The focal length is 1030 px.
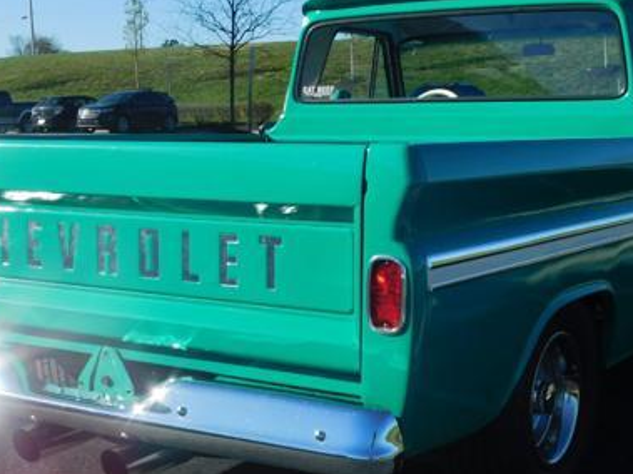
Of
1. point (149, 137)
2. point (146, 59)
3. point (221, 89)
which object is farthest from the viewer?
point (146, 59)

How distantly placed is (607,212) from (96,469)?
2264 millimetres

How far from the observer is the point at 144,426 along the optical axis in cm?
302

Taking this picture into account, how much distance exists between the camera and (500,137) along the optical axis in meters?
4.84

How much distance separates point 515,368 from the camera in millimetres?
3190

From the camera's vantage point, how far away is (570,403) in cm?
376

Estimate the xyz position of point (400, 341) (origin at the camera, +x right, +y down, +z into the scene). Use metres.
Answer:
(0.22, 0.28, 2.74)

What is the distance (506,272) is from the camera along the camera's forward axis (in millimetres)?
3090

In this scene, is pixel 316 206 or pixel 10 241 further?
pixel 10 241

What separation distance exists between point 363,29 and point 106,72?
223 feet

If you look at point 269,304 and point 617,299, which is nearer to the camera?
point 269,304

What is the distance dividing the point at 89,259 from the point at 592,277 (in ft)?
5.71

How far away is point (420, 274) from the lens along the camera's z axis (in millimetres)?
2725

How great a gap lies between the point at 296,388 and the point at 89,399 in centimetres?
70

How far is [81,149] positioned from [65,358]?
68 centimetres

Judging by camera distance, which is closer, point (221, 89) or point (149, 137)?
point (149, 137)

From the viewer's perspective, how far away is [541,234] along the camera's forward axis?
129 inches

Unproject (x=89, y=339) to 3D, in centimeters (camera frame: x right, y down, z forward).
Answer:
(-72, 33, 329)

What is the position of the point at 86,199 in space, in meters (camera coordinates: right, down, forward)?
(-0.73, -0.12, 3.26)

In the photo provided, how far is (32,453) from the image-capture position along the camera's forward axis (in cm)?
345

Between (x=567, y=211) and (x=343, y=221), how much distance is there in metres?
1.03

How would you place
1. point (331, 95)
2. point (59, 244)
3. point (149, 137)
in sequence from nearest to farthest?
point (59, 244) → point (149, 137) → point (331, 95)

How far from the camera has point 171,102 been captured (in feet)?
125
